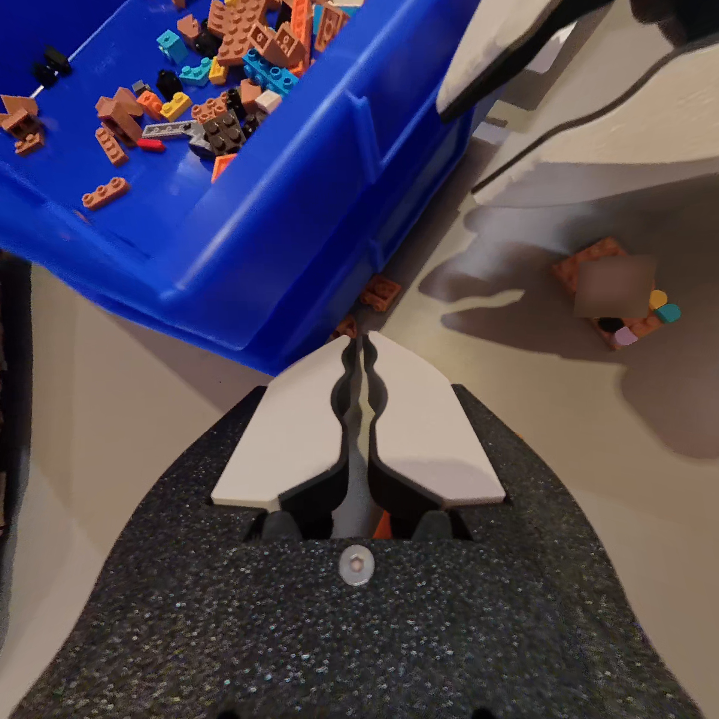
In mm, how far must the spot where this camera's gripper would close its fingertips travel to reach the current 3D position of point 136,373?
132

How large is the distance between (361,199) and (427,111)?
0.03 meters

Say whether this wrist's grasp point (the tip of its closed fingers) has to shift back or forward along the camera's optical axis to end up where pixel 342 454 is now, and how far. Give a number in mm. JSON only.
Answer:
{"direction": "back", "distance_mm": 71}

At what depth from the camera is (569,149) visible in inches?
2.83

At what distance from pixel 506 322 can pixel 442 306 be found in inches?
1.26

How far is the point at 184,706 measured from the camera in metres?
0.04

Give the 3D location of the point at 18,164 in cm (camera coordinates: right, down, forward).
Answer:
(-20.2, -11.5, 17.8)

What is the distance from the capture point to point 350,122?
71 millimetres

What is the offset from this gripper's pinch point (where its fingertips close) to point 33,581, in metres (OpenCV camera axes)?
(-0.162, 0.120, 0.007)

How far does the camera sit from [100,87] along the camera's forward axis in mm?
190

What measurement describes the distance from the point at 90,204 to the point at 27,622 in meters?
0.21

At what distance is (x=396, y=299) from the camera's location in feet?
0.54

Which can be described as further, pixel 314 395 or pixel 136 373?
pixel 136 373

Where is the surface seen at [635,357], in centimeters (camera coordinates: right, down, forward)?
(12.7, -0.1, 13.9)

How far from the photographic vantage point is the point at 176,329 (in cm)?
8.0

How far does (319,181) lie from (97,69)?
251mm

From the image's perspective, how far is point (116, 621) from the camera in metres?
0.05

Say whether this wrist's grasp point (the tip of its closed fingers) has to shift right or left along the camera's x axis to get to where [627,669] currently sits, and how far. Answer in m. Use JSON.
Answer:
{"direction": "right", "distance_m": 0.036}

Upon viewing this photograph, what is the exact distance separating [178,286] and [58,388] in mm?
187

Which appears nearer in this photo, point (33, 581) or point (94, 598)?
point (94, 598)

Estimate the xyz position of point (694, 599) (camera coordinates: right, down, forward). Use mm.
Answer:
(127, 91, 114)

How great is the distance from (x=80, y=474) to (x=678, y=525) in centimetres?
28.1

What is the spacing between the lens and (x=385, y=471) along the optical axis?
6.9 centimetres

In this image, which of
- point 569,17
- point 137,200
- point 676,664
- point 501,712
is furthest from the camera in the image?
point 137,200

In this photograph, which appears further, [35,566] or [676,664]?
[35,566]

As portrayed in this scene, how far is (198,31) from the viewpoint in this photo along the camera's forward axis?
0.554 ft

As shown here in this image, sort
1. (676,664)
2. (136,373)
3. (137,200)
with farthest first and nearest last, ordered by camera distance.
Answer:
(136,373), (137,200), (676,664)
